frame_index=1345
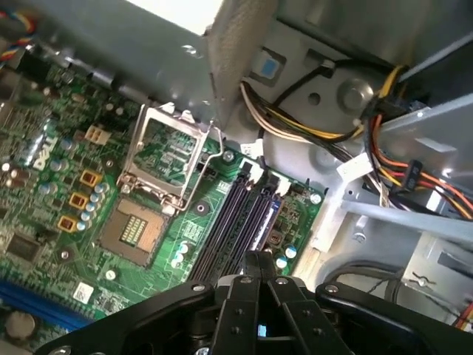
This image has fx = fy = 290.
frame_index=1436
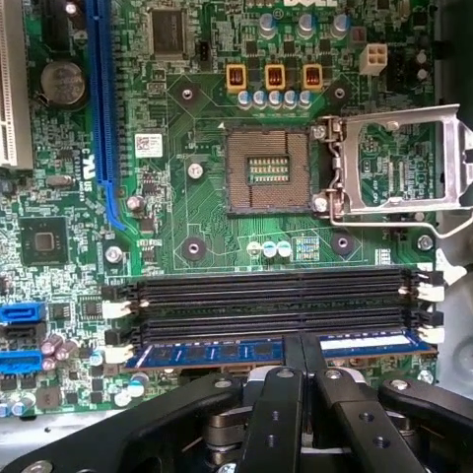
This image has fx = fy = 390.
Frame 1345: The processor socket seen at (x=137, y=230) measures 4.0 centimetres across.
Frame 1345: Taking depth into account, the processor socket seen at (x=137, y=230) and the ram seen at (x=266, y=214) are 9.6 centimetres apart.
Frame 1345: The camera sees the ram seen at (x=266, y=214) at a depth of 21.0 centimetres.
